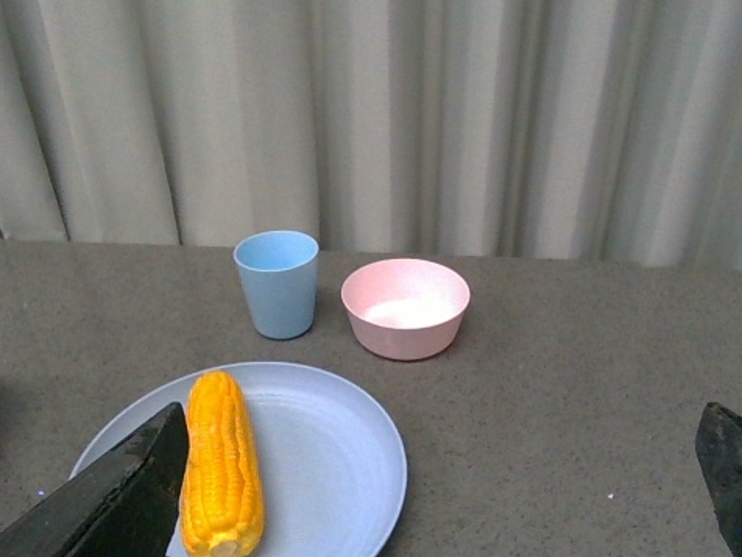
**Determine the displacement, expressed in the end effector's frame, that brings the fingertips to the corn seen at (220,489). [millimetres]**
Go 105mm left, 229mm down and 186mm forward.

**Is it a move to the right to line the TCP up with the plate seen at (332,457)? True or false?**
false

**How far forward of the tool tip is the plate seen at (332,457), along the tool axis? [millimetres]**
About 251mm.

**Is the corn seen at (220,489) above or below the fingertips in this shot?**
The corn seen at (220,489) appears below the fingertips in the shot.

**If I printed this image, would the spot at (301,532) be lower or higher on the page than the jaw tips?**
In the image, the spot at (301,532) appears lower than the jaw tips.

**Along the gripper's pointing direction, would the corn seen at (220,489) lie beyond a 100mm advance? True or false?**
true

